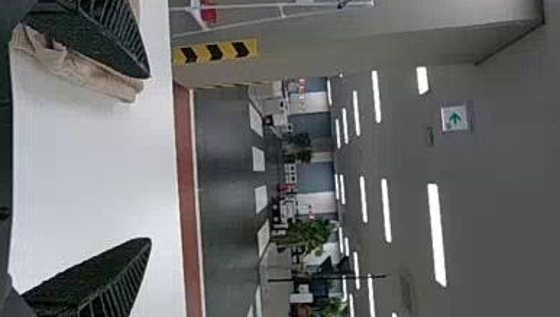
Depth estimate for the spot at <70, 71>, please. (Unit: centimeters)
32.8
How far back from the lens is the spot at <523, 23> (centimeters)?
208.1
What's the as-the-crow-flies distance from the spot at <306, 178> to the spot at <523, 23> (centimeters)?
925.3
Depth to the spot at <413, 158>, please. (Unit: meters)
4.734
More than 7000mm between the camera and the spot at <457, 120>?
no
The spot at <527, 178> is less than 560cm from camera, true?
yes
